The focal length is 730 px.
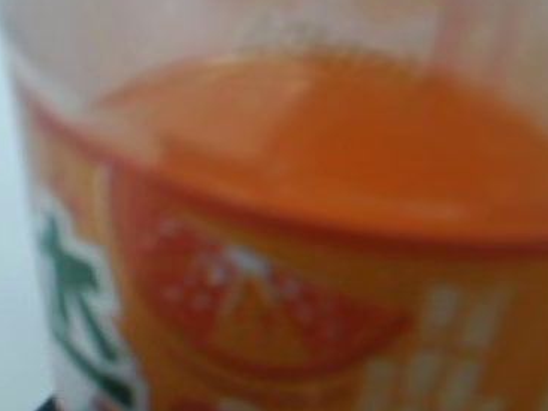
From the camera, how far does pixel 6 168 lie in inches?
13.23

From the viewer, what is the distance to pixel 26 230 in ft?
1.003

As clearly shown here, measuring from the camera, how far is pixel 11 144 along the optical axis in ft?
1.149

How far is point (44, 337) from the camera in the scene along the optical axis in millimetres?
265

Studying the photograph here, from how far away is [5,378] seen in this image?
250 millimetres
